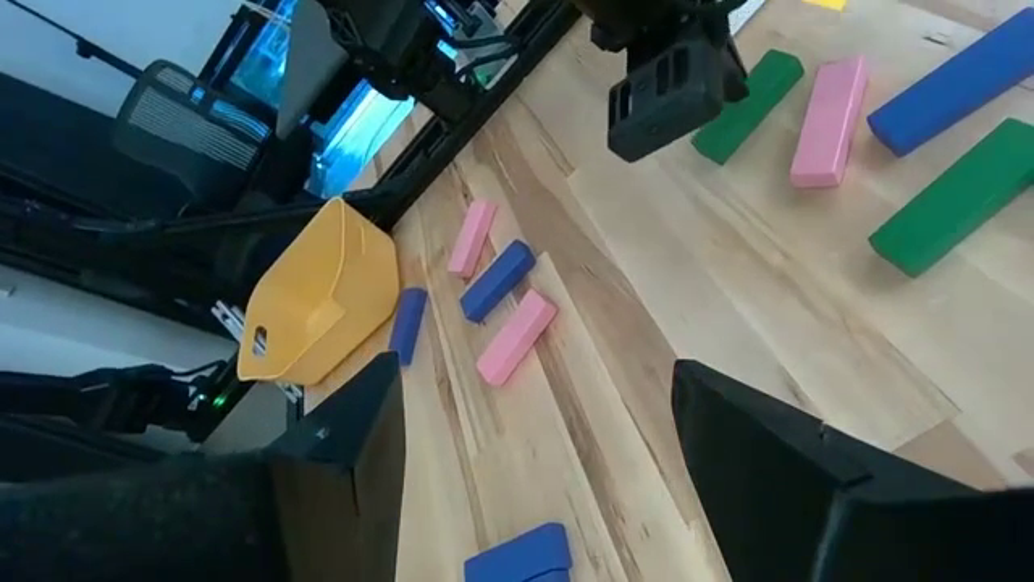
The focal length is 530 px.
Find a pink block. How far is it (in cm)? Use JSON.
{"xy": [842, 78], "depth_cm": 29.1}
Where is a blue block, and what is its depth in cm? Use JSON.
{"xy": [992, 65], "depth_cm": 24.2}
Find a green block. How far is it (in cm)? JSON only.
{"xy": [989, 177], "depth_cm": 22.7}
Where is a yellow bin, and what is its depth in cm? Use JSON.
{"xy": [314, 296], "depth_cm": 65.9}
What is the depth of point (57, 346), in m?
2.362
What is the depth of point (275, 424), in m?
0.655
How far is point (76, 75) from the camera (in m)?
2.579
